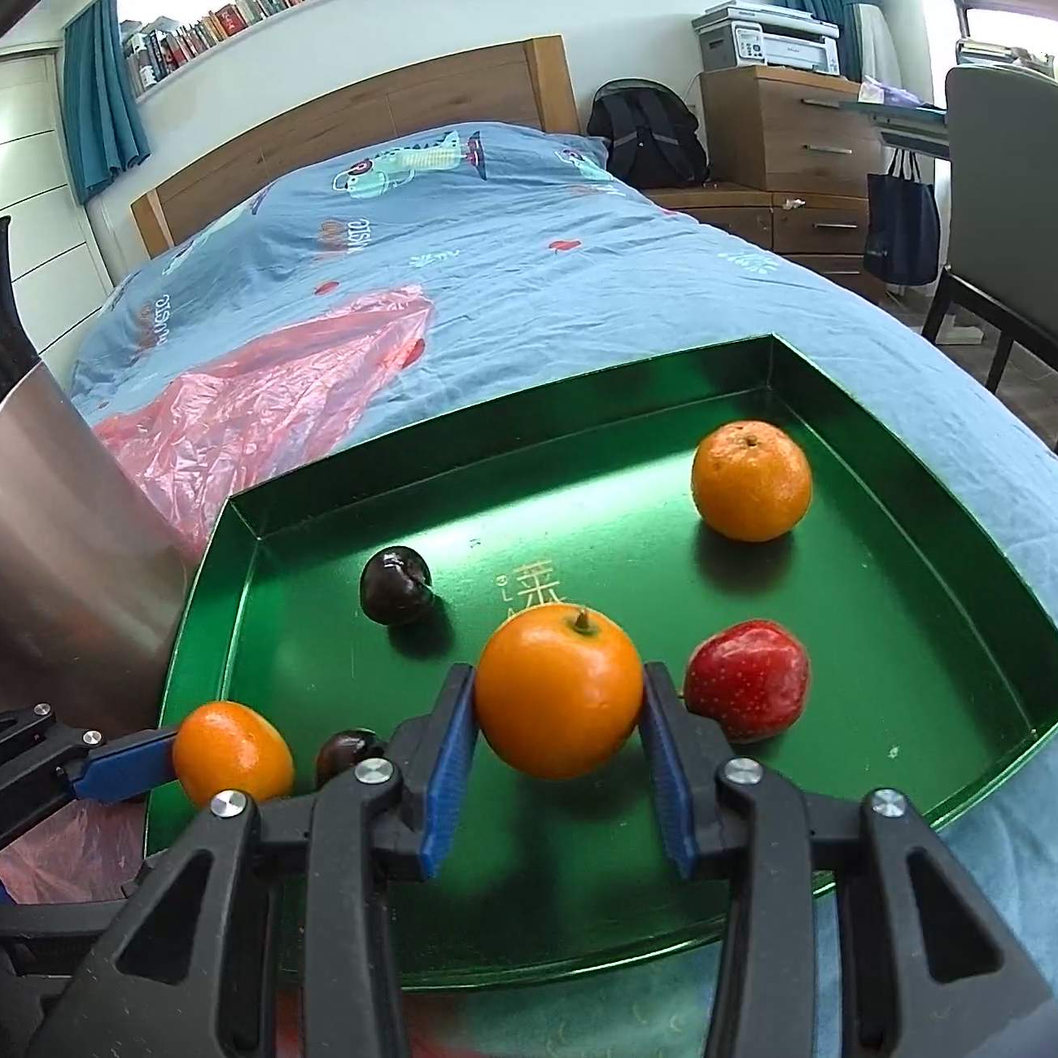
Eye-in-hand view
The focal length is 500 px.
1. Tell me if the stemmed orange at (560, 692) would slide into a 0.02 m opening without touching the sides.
Nope
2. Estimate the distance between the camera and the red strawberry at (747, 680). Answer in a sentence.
Looking through the camera, the red strawberry at (747, 680) is about 0.115 m away.
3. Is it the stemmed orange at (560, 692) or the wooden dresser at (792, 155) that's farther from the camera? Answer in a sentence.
Of the stemmed orange at (560, 692) and the wooden dresser at (792, 155), the one farther from the camera is the wooden dresser.
